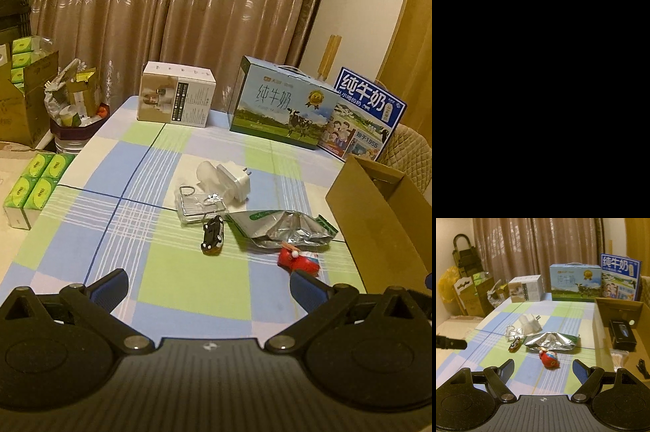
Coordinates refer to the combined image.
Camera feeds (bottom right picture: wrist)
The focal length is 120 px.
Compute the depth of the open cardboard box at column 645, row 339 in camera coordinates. 33.4 cm
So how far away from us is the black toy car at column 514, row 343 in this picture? 40.9 cm
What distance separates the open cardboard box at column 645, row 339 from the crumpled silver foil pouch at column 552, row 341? 35.2 cm
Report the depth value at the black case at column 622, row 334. 34.8 cm
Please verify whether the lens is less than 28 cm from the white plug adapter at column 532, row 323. Nope
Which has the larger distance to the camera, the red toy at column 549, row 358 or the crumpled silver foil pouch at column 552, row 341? The crumpled silver foil pouch
